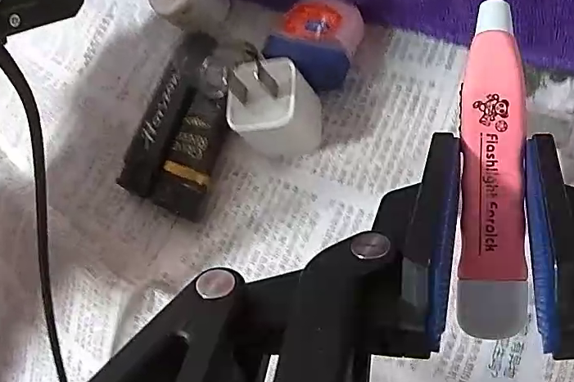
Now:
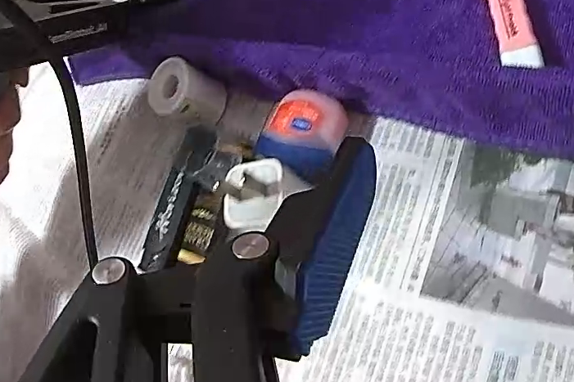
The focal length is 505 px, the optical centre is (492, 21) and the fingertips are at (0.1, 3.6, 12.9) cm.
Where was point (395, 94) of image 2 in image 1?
out of view
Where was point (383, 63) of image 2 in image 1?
out of view
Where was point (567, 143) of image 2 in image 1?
out of view
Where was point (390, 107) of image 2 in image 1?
[411, 16]
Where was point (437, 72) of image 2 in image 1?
out of view
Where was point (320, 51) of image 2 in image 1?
out of view
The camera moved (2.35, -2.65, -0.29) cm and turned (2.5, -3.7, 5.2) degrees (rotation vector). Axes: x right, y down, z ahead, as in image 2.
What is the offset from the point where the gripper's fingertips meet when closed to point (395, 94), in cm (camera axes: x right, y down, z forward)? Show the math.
In image 1: out of view, so can't triangulate
Depth ≈ 18.8 cm
Right of the camera = (x − centre x) × depth / focal length = (395 − 492) × 18.8 / 505 = -3.6 cm
Down from the camera = (y − centre y) × depth / focal length = (94 − 21) × 18.8 / 505 = 2.7 cm
From the fingertips = (right, down, depth) − fingertips = (-3.6, 2.7, 18.8) − (0.1, 3.6, 12.9) = (-3.7, -0.9, 5.9) cm
Between the fingers? no
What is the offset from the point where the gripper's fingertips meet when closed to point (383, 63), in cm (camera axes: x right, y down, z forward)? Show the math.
In image 1: out of view, so can't triangulate
Depth ≈ 18.2 cm
Right of the camera = (x − centre x) × depth / focal length = (383 − 492) × 18.2 / 505 = -3.9 cm
Down from the camera = (y − centre y) × depth / focal length = (63 − 21) × 18.2 / 505 = 1.5 cm
From the fingertips = (right, down, depth) − fingertips = (-3.9, 1.5, 18.2) − (0.1, 3.6, 12.9) = (-4.0, -2.1, 5.3) cm
Between the fingers? no
